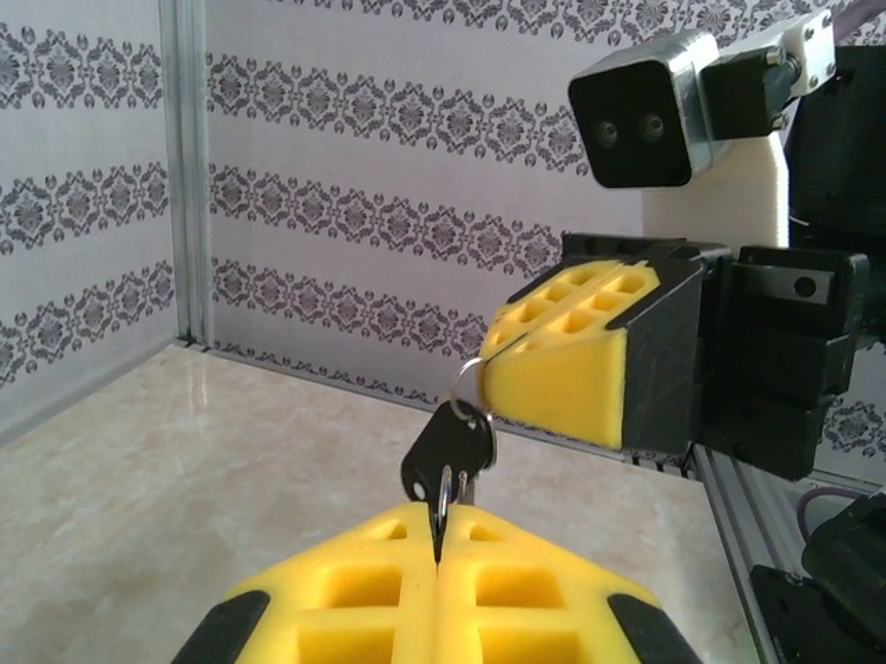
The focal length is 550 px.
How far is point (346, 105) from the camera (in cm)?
65.7
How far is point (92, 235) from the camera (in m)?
0.62
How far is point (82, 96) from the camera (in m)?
0.57
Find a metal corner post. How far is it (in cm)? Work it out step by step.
Pixel: (183, 31)
Edge pixels: (170, 172), (207, 170)
Span in the image = √((207 − 170)² + (172 − 170)²) = 37 px
Real span ≈ 4.7 cm
Depth = focal length × real span ÷ span in the image = 550 × 4.7 ÷ 37 = 69.9 cm
